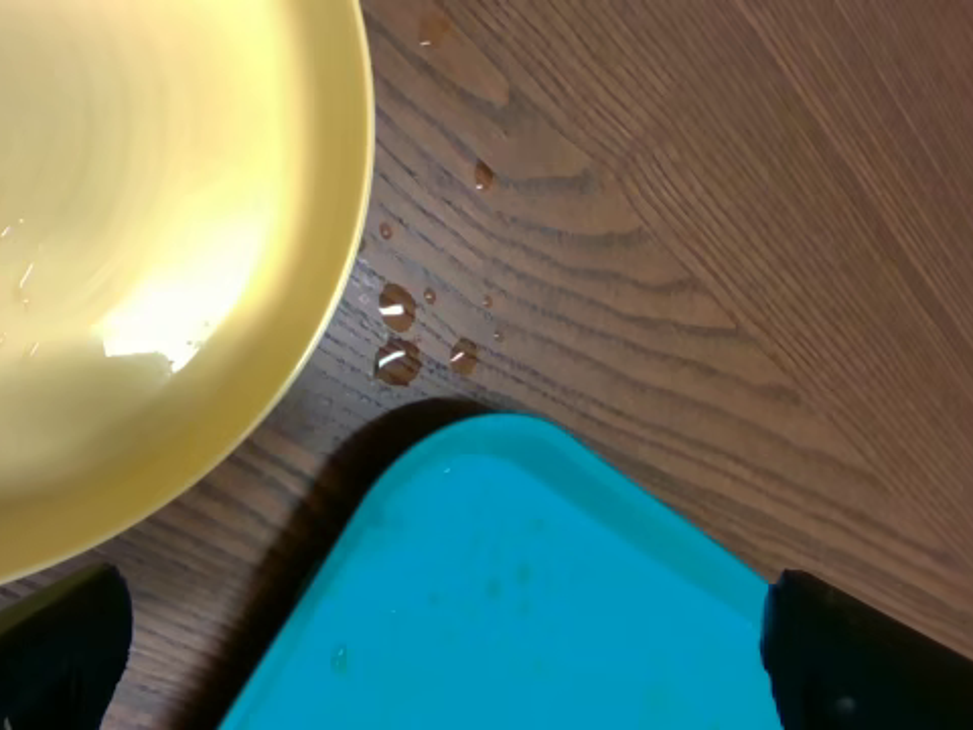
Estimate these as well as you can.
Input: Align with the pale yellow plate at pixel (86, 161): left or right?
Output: left
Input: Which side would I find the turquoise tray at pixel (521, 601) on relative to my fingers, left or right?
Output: right
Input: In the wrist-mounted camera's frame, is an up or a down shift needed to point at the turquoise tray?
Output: down
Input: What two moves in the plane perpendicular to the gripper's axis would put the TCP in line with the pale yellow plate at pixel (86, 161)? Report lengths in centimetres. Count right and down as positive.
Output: (-7.9, -4.9)
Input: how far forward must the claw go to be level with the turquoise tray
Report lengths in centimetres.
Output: 9.1
